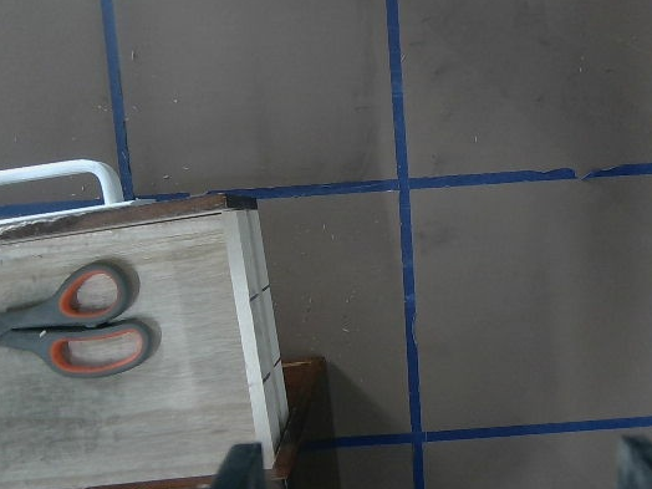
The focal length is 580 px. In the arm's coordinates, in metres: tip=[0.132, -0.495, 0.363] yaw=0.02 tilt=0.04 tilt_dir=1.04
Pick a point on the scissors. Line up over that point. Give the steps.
Scissors: at (71, 335)
Spot straight below the gripper: (401, 281)
Gap right in the image ≈ -0.227 m
Gap up in the image ≈ -0.013 m
Image right, in the arm's axes = (cos(yaw), sin(yaw)) = (cos(0.02), sin(0.02)) = (1.000, 0.020)
Image up, in the arm's axes = (-sin(yaw), cos(yaw)) = (-0.020, 1.000)
Move = gap right × image right + gap up × image up = -0.227 × (1.000, 0.020) + (-0.013) × (-0.020, 1.000) = (-0.227, -0.018) m
Goal = tip + move = (0.132, -0.495) + (-0.227, -0.018) = (-0.095, -0.513) m
Length of the move = √((-0.227)² + (-0.018)²) = 0.228 m
Lined up already (within 0.02 m)? 0.228 ≥ 0.02, so no
